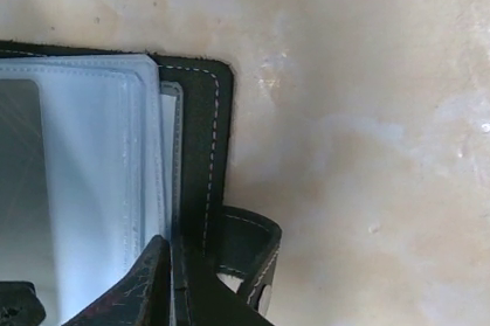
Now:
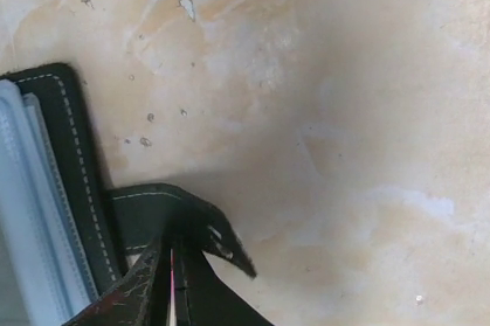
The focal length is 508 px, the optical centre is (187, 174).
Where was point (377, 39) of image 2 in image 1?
out of view
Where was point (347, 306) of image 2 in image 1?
[306, 239]
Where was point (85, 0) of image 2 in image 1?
out of view
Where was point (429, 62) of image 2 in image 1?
out of view
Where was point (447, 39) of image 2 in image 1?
out of view
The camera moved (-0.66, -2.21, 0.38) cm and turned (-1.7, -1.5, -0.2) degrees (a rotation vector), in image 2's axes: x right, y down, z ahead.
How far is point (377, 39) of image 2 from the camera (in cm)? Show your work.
In image 1: out of view, so can't triangulate
Depth by eye ~ 11.6 cm
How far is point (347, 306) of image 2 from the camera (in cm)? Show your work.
In image 1: (306, 239)
Lens distortion: small
Corrected for the turn = (306, 239) rotated by (1.7, 1.5, 0.2) degrees = (319, 225)
Parallax in y = 225 - 306 = -81 px
Pixels from centre = 225 - 174 = 51 px
Depth = (focal length * move down - pixels from centre * move ahead) / parallax = (508 * (-2.21) - 51 * 0.38) / (-81) = (-1122.68 - 19.38) / (-81) = -1142.06 / (-81) = 14.1 cm
